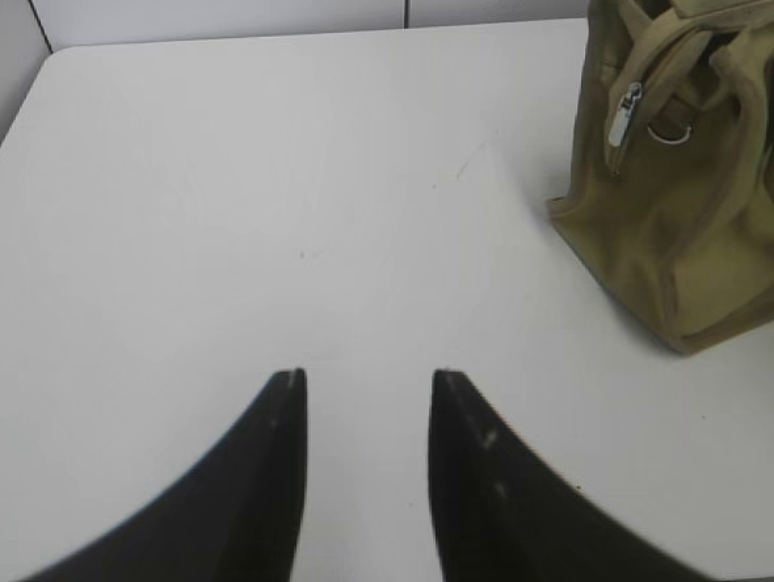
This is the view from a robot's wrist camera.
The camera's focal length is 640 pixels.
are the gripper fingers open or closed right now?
the gripper fingers are open, with a gap between them.
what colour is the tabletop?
the tabletop is white.
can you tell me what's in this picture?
a mostly empty white table with an olive-brown fabric item with a metal zip pull at the upper right, and two dark gripper fingers at the bottom edge.
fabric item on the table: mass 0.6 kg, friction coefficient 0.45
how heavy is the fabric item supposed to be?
0.6 kg
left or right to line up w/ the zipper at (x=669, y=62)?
right
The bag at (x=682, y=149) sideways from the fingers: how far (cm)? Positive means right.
18.0
